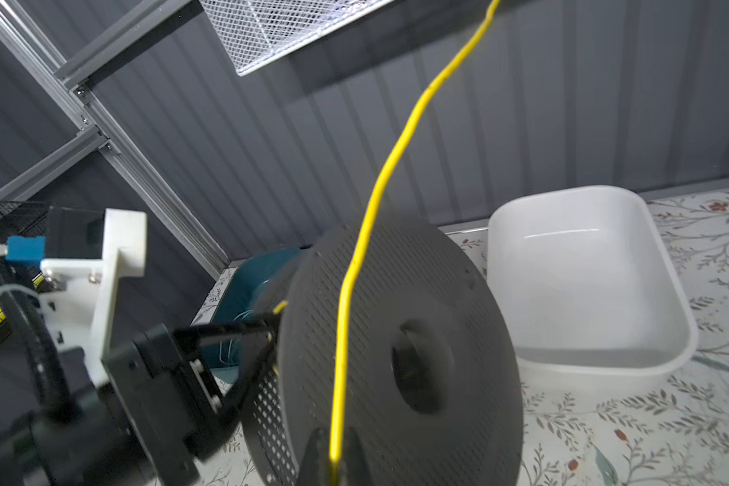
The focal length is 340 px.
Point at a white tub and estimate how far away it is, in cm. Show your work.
Location: (584, 282)
Edge pixels: (553, 192), (624, 394)
Apparent span = sqrt((624 - 553)^2 + (394 - 192)^2) = 214 px
Actual span ≈ 24.4 cm
Distance = focal length * actual span / apparent span = 340 * 24.4 / 214 = 38.8 cm
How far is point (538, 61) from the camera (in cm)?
41.7
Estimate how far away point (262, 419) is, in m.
0.19
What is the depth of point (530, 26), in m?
0.40
